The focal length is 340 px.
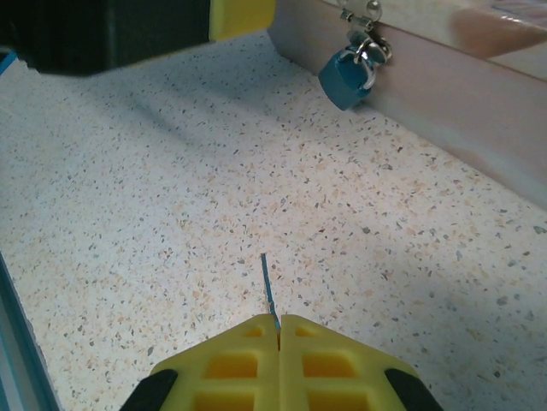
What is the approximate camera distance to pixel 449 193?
159mm

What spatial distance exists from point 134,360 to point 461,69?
21.3 centimetres

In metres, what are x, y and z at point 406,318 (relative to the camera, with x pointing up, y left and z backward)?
(-0.048, -0.057, -0.145)

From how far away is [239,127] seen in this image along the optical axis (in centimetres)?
23.4

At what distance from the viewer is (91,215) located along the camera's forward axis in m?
0.260

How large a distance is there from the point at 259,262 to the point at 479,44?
135 millimetres

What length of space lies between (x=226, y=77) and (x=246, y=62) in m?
0.020

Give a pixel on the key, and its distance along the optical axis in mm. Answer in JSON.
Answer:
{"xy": [268, 289], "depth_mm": 176}

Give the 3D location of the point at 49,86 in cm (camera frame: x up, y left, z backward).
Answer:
(14.3, 26.5, -39.0)

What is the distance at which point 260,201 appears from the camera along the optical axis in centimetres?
20.1

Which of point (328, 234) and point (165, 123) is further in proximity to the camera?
point (165, 123)

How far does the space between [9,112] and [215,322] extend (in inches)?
16.20

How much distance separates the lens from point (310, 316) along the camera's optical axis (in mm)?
161

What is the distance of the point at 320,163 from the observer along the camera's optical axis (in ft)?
0.639

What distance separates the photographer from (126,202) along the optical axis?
24.9 centimetres

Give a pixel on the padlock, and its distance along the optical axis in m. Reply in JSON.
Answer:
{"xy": [348, 77], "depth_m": 0.157}

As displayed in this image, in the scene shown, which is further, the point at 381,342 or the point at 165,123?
the point at 165,123

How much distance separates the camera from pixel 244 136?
0.228 m

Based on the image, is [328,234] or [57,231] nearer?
[328,234]
